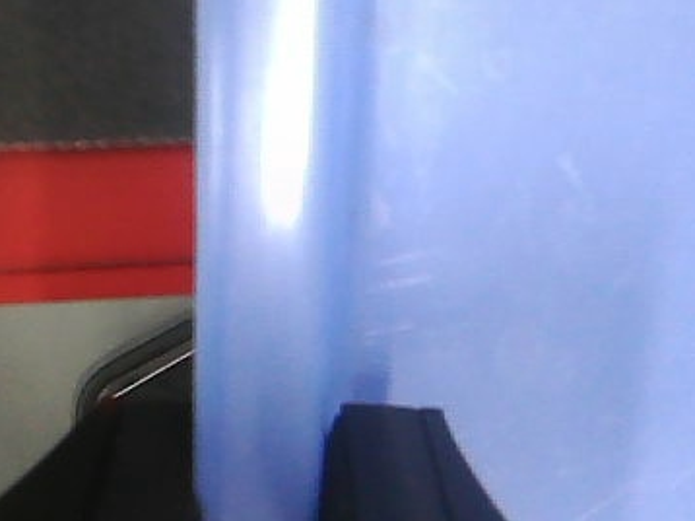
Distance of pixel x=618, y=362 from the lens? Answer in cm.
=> 15.2 centimeters
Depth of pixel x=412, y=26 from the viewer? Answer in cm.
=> 13.6 centimeters
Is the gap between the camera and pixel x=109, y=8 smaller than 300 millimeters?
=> Yes
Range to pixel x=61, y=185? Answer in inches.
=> 9.1 inches
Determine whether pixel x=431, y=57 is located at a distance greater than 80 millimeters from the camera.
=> Yes
